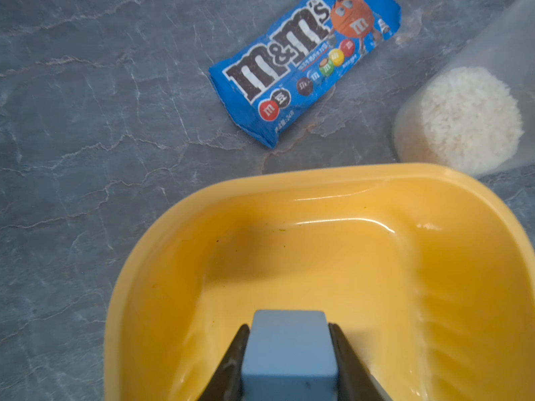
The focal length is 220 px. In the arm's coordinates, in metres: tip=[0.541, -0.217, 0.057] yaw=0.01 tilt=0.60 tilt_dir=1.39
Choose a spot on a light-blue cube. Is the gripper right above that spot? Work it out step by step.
Light-blue cube: at (289, 351)
Spot straight below the gripper: (288, 329)
Error right in the image ≈ -0.002 m
Error up in the image ≈ 0.002 m
Image right, in the arm's axes = (cos(yaw), sin(yaw)) = (cos(0.01), sin(0.01)) = (1.000, 0.010)
Image up, in the arm's axes = (-sin(yaw), cos(yaw)) = (-0.010, 1.000)
Move = error right × image right + error up × image up = -0.002 × (1.000, 0.010) + 0.002 × (-0.010, 1.000) = (-0.002, 0.002) m
Goal = tip + move = (0.541, -0.217) + (-0.002, 0.002) = (0.539, -0.215) m
Length of the move = √((-0.002)² + 0.002²) = 0.003 m
Lined up (within 0.02 m)? 0.003 < 0.02, so yes
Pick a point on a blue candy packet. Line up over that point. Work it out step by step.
Blue candy packet: at (303, 69)
Spot straight below the gripper: (288, 329)
Error right in the image ≈ 0.014 m
Error up in the image ≈ 0.136 m
Image right, in the arm's axes = (cos(yaw), sin(yaw)) = (cos(0.01), sin(0.01)) = (1.000, 0.010)
Image up, in the arm's axes = (-sin(yaw), cos(yaw)) = (-0.010, 1.000)
Move = error right × image right + error up × image up = 0.014 × (1.000, 0.010) + 0.136 × (-0.010, 1.000) = (0.013, 0.136) m
Goal = tip + move = (0.541, -0.217) + (0.013, 0.136) = (0.554, -0.081) m
Length of the move = √(0.013² + 0.136²) = 0.137 m
Lined up to begin with (within 0.02 m)? 0.137 ≥ 0.02, so no
